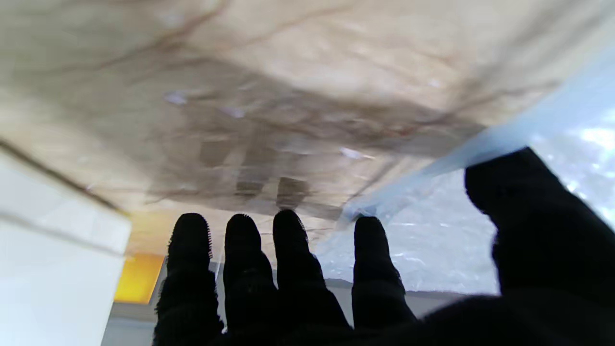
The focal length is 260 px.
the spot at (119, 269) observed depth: 7 in
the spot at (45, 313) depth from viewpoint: 5 in
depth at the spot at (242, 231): 4 in
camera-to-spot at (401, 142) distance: 4 in
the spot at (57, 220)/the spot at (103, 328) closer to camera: The spot at (57, 220)
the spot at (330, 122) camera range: 4 in
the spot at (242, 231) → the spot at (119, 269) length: 6 in
